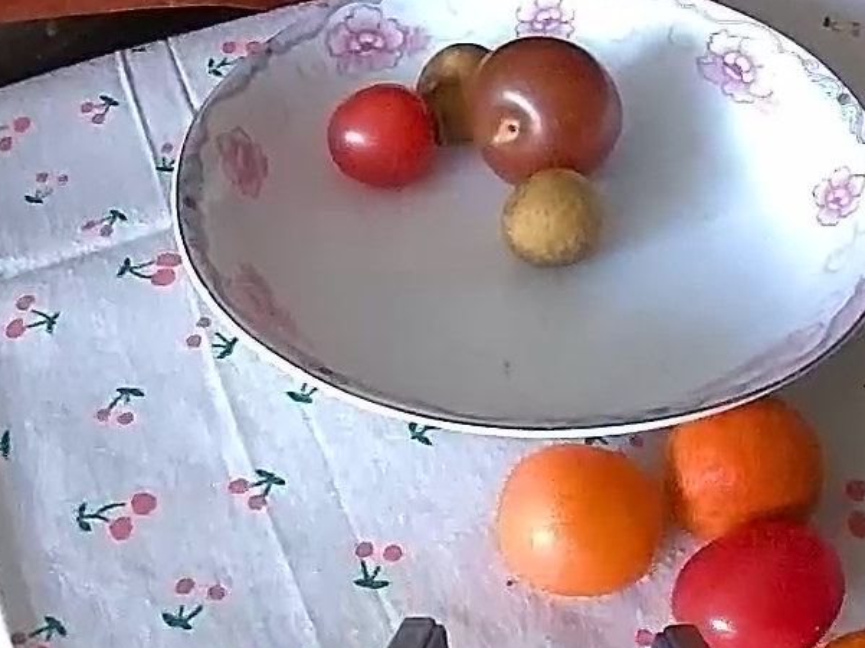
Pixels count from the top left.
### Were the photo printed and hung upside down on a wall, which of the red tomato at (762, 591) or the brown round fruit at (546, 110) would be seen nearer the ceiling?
the red tomato

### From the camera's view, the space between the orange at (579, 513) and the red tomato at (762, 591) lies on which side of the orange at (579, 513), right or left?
right

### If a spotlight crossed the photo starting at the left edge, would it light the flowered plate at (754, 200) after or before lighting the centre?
after

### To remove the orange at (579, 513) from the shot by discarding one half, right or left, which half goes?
right

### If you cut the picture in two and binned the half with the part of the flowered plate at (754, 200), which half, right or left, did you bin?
right

